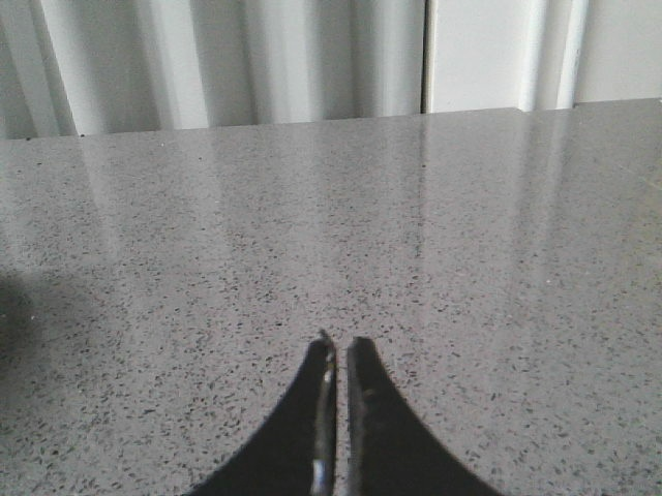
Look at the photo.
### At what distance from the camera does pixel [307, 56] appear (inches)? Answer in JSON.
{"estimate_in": 24.5}

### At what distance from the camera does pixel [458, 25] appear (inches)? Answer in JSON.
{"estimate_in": 24.3}

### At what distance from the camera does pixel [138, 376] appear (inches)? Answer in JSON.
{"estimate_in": 9.2}

